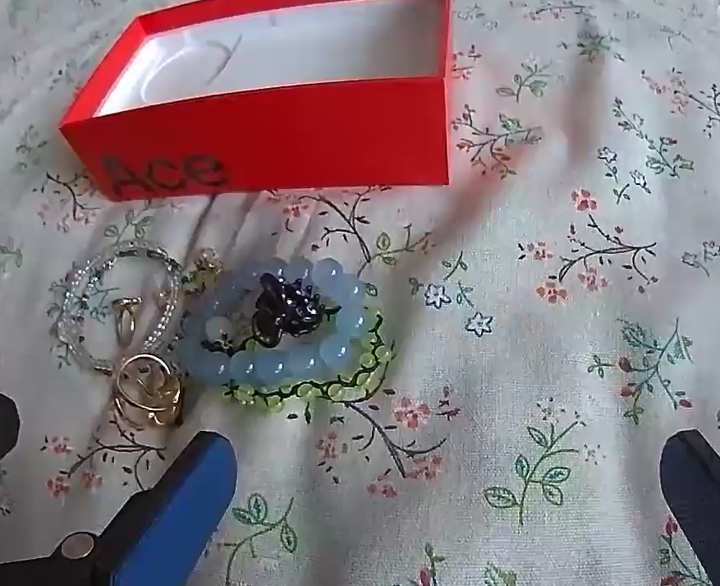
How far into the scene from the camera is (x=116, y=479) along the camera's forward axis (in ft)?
0.549

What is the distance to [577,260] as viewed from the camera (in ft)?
0.607

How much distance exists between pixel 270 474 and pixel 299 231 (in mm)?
99

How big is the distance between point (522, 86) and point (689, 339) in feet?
0.517

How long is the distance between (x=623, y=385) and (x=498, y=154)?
11.7 centimetres

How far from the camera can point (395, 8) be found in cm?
21.9

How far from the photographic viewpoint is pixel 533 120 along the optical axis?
228 mm

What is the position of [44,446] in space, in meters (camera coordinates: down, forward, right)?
(0.062, 0.176, -0.136)

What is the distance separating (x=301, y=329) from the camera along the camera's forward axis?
174mm

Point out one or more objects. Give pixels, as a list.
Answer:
- green bead strand (337, 385)

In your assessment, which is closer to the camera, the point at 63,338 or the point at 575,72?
the point at 63,338

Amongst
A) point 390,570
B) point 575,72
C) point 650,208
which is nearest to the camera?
point 390,570

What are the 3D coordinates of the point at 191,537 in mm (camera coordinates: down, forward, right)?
(47, 87, -35)

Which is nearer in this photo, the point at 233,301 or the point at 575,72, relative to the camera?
the point at 233,301

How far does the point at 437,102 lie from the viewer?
0.172m

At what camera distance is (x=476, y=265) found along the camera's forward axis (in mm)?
186

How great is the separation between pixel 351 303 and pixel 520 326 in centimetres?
6.1

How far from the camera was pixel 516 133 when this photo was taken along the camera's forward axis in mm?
225
